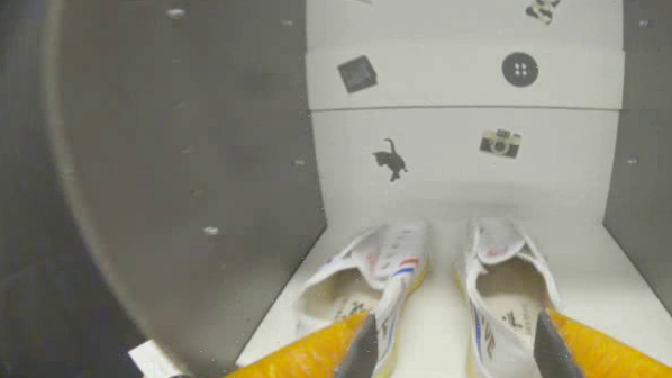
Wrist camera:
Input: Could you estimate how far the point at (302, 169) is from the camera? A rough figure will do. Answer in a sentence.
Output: That's 40 cm.
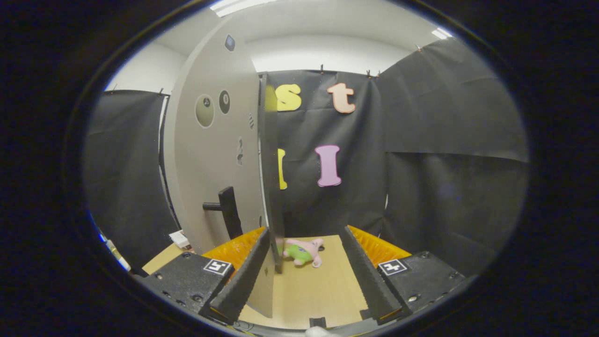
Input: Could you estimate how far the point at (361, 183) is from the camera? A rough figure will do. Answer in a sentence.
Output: That's 99 cm.
